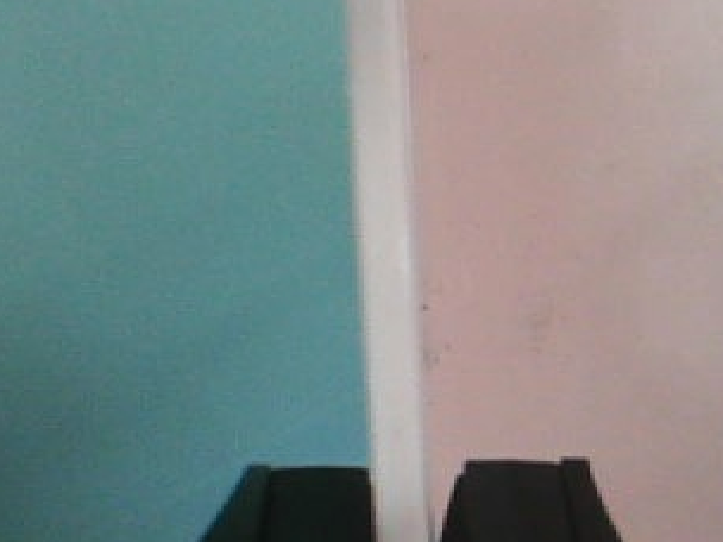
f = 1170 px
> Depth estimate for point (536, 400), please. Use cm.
about 21.5 cm
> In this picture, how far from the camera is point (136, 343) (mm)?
about 1103 mm
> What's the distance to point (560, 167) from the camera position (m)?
about 0.209 m
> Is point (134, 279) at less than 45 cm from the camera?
no
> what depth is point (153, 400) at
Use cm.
about 110.4 cm
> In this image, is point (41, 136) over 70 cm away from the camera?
yes
